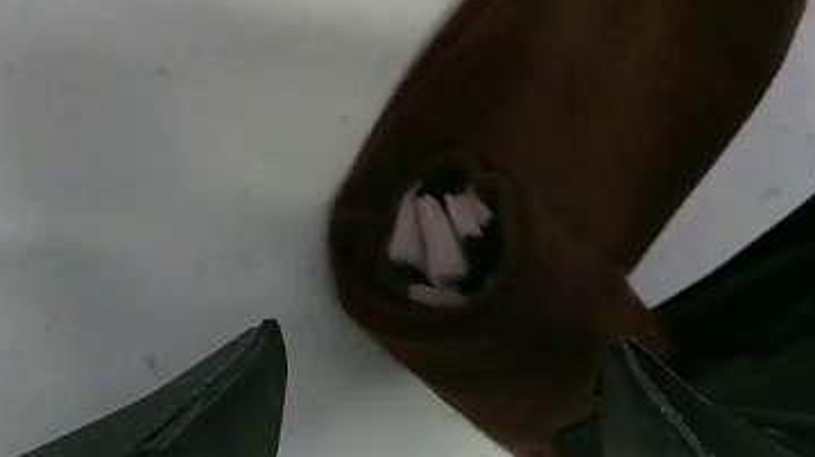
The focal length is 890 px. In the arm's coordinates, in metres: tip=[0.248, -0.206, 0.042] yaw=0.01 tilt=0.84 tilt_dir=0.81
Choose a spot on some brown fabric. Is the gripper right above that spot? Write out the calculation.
Brown fabric: at (612, 50)
Where the gripper would land: (360, 305)
Gap right in the picture ≈ 0.064 m
Gap up in the picture ≈ 0.044 m
Picture right, in the arm's axes = (cos(yaw), sin(yaw)) = (cos(0.01), sin(0.01)) = (1.000, 0.010)
Picture up, in the arm's axes = (-sin(yaw), cos(yaw)) = (-0.010, 1.000)
Move = gap right × picture right + gap up × picture up = 0.064 × (1.000, 0.010) + 0.044 × (-0.010, 1.000) = (0.064, 0.045) m
New position = tip + move = (0.248, -0.206) + (0.064, 0.045) = (0.312, -0.161) m
Length of the move = √(0.064² + 0.045²) = 0.078 m
Lined up (within 0.02 m)? 0.078 ≥ 0.02, so no
